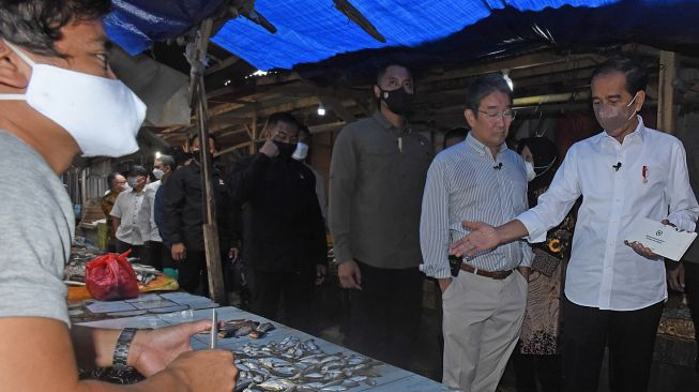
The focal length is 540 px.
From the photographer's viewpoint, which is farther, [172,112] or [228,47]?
[228,47]

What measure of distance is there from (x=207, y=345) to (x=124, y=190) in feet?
24.3

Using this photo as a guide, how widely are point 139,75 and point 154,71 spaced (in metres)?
0.14

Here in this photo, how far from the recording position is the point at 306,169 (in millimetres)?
5562

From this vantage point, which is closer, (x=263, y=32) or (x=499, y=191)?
(x=499, y=191)

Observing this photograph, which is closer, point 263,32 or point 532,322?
point 532,322

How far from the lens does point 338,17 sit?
4836mm

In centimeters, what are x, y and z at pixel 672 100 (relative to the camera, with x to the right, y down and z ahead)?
(289, -86, 486)

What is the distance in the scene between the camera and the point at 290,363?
8.45ft

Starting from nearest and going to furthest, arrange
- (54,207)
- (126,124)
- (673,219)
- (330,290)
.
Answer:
1. (54,207)
2. (126,124)
3. (673,219)
4. (330,290)

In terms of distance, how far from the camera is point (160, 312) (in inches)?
136

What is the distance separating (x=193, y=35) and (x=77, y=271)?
2249mm

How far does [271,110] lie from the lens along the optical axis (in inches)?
447

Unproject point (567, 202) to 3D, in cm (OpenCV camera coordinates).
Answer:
(136, 4, 338)

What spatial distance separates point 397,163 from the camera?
4270 millimetres

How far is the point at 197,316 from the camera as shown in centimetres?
338

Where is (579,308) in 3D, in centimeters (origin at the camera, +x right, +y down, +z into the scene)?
(133, 65, 315)

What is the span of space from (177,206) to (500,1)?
4441mm

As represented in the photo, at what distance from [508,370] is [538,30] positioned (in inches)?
139

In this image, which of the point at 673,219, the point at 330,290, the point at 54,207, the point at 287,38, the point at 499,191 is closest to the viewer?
the point at 54,207

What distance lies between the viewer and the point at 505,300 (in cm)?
338

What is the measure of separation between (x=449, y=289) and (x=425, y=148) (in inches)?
56.9

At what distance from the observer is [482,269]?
3367 mm
